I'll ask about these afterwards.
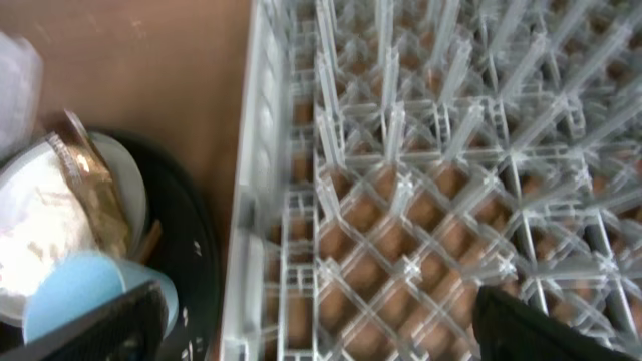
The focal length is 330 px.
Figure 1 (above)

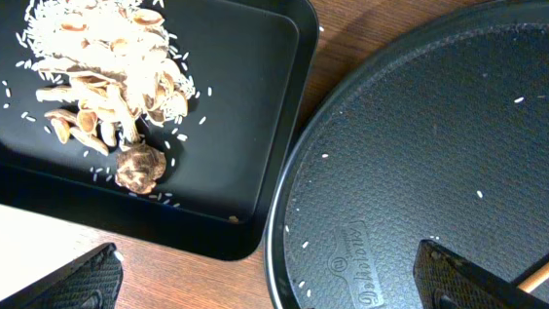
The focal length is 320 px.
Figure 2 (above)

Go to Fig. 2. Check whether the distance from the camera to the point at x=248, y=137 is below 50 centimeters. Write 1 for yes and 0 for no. 1
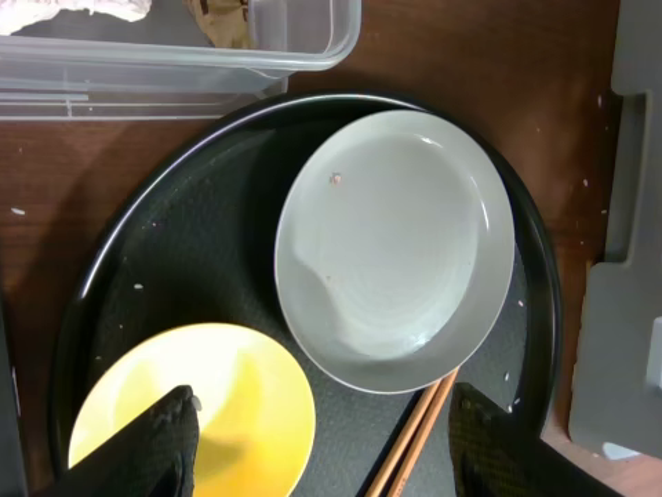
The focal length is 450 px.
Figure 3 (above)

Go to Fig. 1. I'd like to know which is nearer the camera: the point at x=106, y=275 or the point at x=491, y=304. point at x=491, y=304
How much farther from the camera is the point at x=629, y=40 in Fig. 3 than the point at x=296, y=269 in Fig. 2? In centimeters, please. 11.5
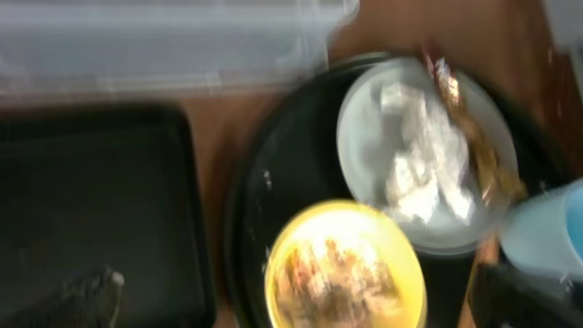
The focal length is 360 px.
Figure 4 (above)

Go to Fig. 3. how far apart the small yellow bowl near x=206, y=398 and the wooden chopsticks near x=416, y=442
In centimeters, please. 16.3
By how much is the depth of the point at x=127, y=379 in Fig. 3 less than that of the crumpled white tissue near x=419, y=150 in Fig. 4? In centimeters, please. 11.0
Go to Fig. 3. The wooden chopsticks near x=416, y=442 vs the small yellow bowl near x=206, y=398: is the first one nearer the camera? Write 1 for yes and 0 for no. 0
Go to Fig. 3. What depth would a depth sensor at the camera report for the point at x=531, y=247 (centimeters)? 36.4
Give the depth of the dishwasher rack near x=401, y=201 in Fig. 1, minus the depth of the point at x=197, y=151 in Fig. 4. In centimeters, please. -7.0
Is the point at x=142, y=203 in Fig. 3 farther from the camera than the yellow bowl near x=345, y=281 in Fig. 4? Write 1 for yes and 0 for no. 0
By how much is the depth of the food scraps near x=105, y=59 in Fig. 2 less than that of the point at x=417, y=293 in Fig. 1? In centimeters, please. 4.7
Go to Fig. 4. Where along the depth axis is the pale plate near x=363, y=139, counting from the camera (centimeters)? 34.9
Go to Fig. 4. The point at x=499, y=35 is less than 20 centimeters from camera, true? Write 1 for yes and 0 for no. 0
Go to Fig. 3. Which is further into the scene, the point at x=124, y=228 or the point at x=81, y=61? point at x=124, y=228
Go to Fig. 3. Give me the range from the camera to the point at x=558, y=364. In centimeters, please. 37.3
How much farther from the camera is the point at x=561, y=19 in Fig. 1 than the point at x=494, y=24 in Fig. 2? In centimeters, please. 8.5
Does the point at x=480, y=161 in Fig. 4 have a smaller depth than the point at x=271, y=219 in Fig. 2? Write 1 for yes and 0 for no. 0
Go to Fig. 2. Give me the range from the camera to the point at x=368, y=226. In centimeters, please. 26.3
